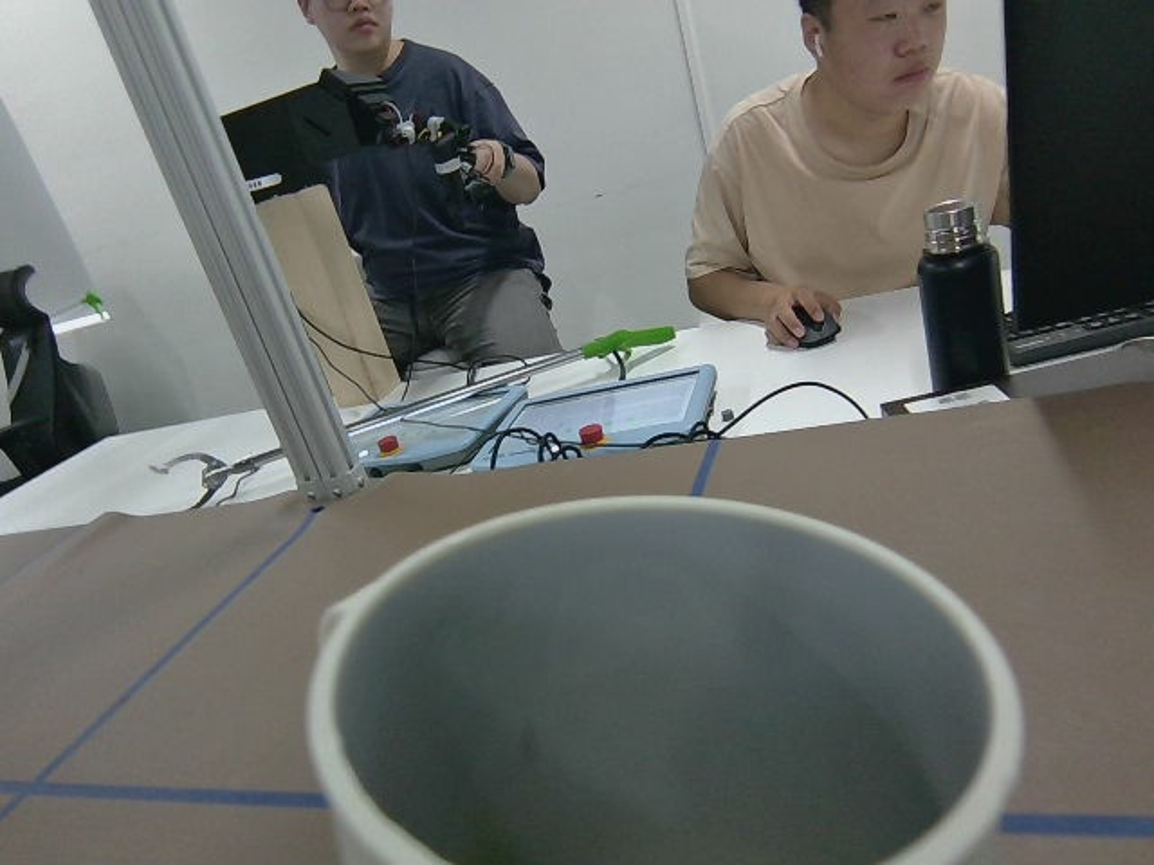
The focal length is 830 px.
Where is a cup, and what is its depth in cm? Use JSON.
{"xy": [662, 680], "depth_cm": 13.8}
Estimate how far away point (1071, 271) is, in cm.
66.6
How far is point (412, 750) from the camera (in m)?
0.120
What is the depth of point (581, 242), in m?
2.690
